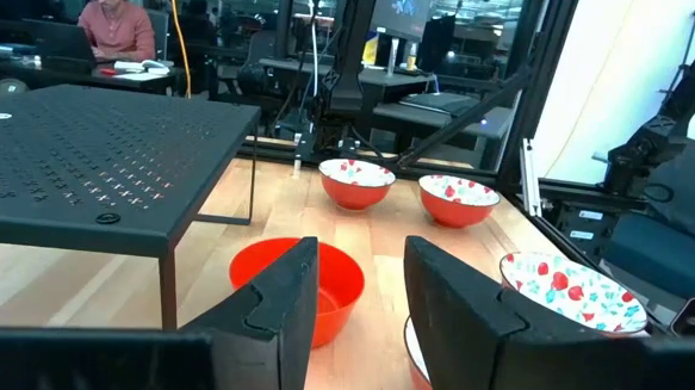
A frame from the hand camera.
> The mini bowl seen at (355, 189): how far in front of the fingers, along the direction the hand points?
424 millimetres or so.
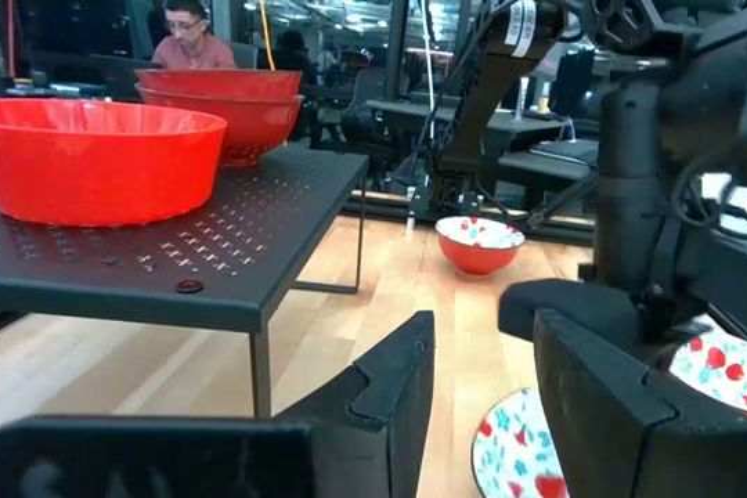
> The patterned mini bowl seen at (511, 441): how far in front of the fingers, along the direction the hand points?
128 millimetres or so.
